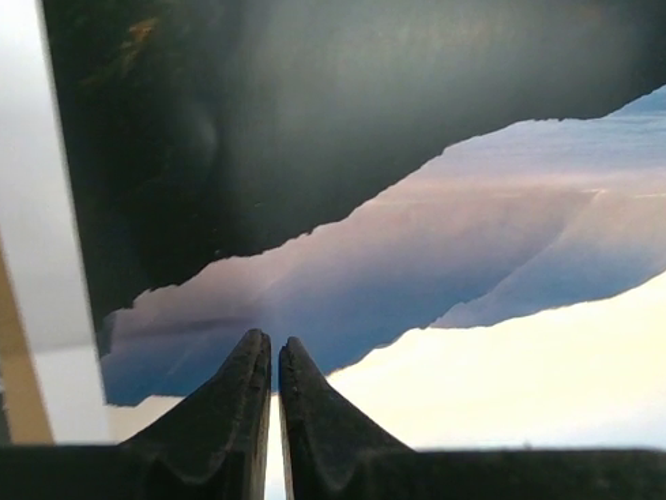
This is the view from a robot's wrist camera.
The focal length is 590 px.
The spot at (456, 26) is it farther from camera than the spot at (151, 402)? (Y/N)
N.

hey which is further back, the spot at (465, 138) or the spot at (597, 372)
the spot at (597, 372)

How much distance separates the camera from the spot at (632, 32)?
Looks like 14.7 cm.

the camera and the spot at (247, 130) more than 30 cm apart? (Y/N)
N.

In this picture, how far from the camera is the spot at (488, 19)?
It's 13.4 cm away.

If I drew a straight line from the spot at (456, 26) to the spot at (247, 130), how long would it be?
Close to 5.1 cm.

